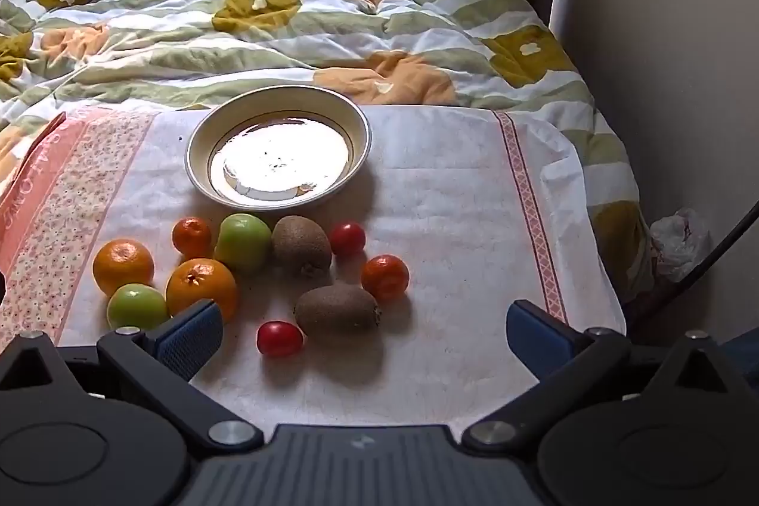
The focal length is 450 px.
> Which is closest to the camera between the small red fruit near 349,239 and the red tomato near 279,338?
Options: the small red fruit | the red tomato
the red tomato
> What depth would a depth sensor at the camera report for the kiwi near 299,242?
Options: 36.7 centimeters | 52.1 centimeters
36.7 centimeters
> Quick check: the kiwi near 299,242 wider than 3 centimeters?
Options: Yes | No
Yes
> What's the 3D distance the kiwi near 299,242 to the red tomato near 279,338?
Options: 12.9 centimeters | 8.3 centimeters | 20.0 centimeters
8.3 centimeters
